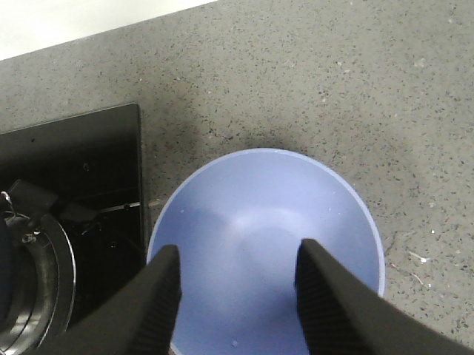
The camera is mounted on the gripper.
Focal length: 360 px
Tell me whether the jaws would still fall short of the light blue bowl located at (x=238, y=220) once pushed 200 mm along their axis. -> no
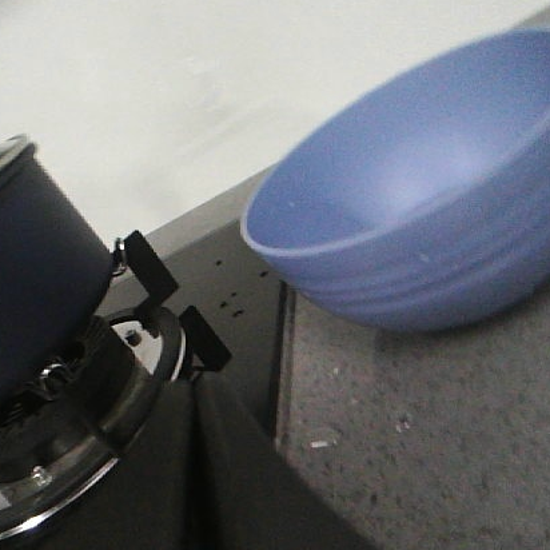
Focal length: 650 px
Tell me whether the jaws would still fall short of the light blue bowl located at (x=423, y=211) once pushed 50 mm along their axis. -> yes
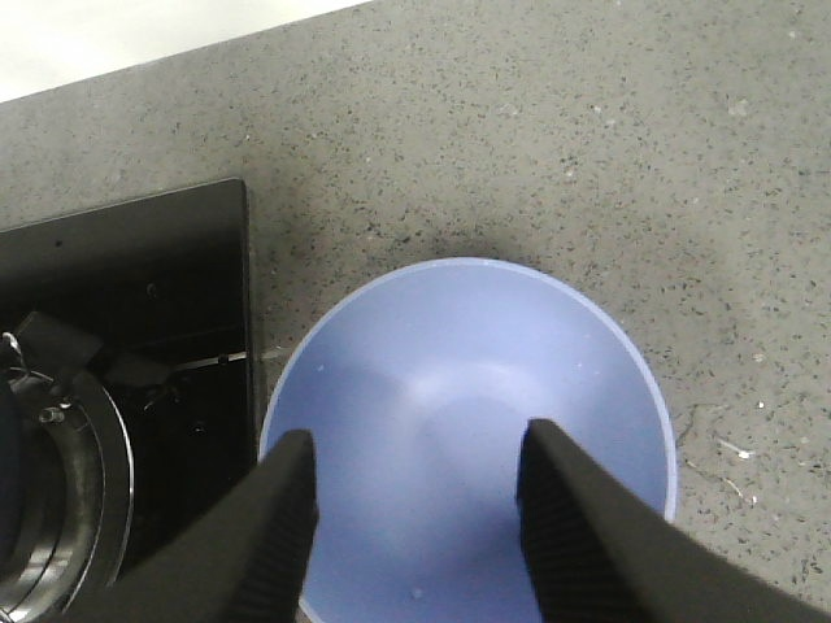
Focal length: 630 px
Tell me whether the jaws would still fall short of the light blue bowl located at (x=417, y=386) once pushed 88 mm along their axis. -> yes
